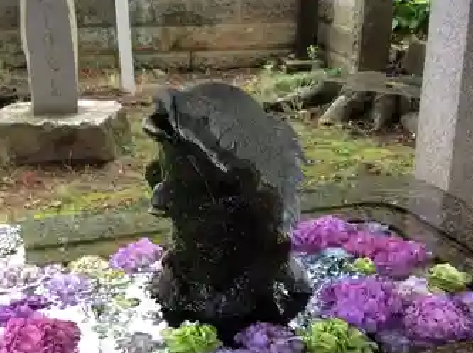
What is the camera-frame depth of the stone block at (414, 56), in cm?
628.1
